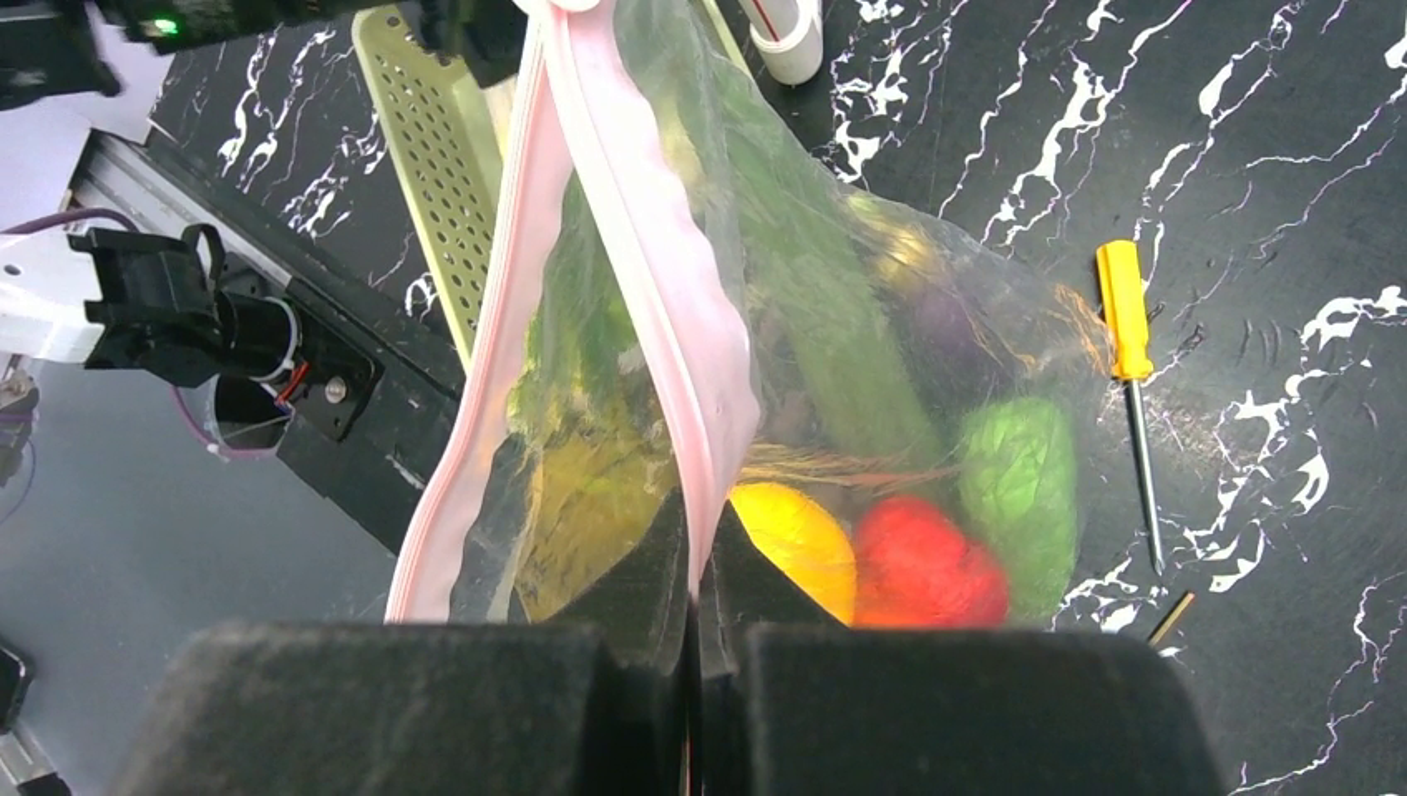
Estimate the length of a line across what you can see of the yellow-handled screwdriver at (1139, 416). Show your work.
Physical size ≈ 16.5 cm
Endpoints: (1115, 241), (1161, 574)
Size in pixels = √((1161 - 1115)² + (574 - 241)²) = 336 px
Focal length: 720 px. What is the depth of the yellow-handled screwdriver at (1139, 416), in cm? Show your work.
Distance = focal length · physical size / size in pixels = 720 · 16.5 / 336 = 35.4 cm
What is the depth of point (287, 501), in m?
0.557
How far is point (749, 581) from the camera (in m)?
0.094
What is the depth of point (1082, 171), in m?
0.371
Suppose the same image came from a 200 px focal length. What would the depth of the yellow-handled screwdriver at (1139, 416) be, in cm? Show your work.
Distance = focal length · physical size / size in pixels = 200 · 16.5 / 336 = 9.8 cm
